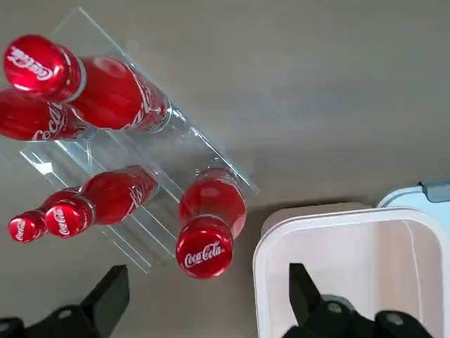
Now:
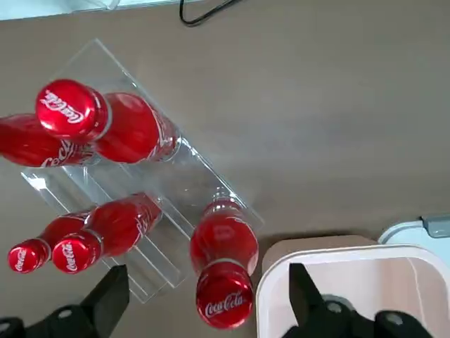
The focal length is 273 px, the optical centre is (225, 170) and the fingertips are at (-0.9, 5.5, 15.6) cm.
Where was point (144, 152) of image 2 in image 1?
[127, 117]
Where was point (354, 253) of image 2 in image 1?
[351, 217]
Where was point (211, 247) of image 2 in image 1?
[196, 206]
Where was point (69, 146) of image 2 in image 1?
[60, 119]
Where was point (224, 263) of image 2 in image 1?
[205, 217]
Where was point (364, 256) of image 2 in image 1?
[360, 220]
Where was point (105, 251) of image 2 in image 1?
[98, 217]
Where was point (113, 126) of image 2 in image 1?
[88, 87]
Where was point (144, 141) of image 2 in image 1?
[125, 105]
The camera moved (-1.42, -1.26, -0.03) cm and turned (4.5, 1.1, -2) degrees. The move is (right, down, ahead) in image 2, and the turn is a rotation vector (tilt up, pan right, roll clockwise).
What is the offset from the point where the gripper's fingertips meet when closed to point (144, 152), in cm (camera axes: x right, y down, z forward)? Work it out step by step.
Same point in image 1: (127, 117)
Lens distortion: small
Corrected for the turn = (127, 117) rotated by (-4.5, -1.1, 2) degrees = (124, 135)
Shift in x = 124 - 144 = -20 px
Pixels from centre = 124 - 225 = -101 px
Depth = (focal length * move right - pixels from centre * move ahead) / shift = (273 * (-1.42) - (-101) * (-0.03)) / (-20) = (-387.66 - 3.03) / (-20) = -390.69 / (-20) = 19.5 cm
Right of the camera = (x - centre x) * depth / focal length = (144 - 225) * 19.5 / 273 = -5.8 cm
Down from the camera = (y - centre y) * depth / focal length = (152 - 170) * 19.5 / 273 = -1.3 cm
From the fingertips = (right, down, depth) - fingertips = (-5.8, -1.3, 19.5) - (-0.9, 5.5, 15.6) = (-4.9, -6.8, 3.9) cm
Would the fingertips close on that exact spot? no
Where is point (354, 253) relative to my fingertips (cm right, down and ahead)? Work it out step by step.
Same point in image 1: (351, 217)
Lens distortion: small, but there's too little parallax to triangulate reliably
Depth by eye: about 31.8 cm
Right of the camera: about 15.1 cm
Down from the camera: about 9.8 cm
From the fingertips = (right, down, depth) - fingertips = (15.1, 9.8, 31.8) - (-0.9, 5.5, 15.6) = (16.0, 4.3, 16.2) cm
Would the fingertips close on that exact spot? no
